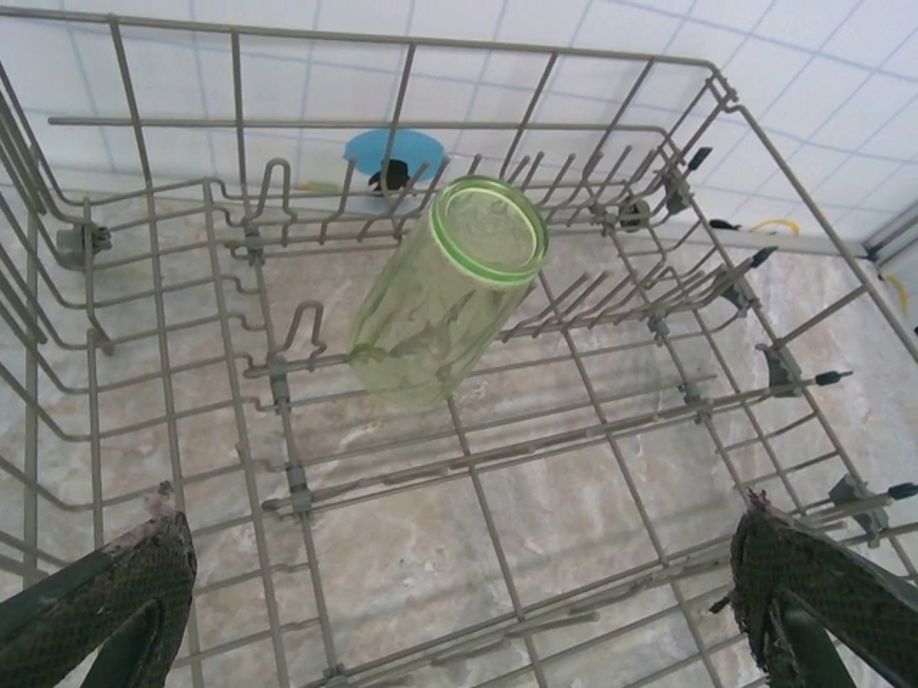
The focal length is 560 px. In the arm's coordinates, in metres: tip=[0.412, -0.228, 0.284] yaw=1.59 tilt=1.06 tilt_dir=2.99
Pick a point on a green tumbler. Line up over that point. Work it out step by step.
Green tumbler: pixel (438, 304)
Where the gripper would land: (326, 647)
Error right in the image ≈ 0.027 m
Error up in the image ≈ 0.146 m
Image right, in the arm's axes = (cos(yaw), sin(yaw)) = (cos(1.59), sin(1.59)) = (-0.019, 1.000)
Image up, in the arm's axes = (-sin(yaw), cos(yaw)) = (-1.000, -0.019)
Move = error right * image right + error up * image up = 0.027 * (-0.019, 1.000) + 0.146 * (-1.000, -0.019) = (-0.147, 0.024) m
Target = tip + move = (0.412, -0.228) + (-0.147, 0.024) = (0.265, -0.204) m
Length of the move = sqrt((-0.147)^2 + 0.024^2) = 0.149 m
Lined up already (within 0.02 m)? 0.149 >= 0.02, so no
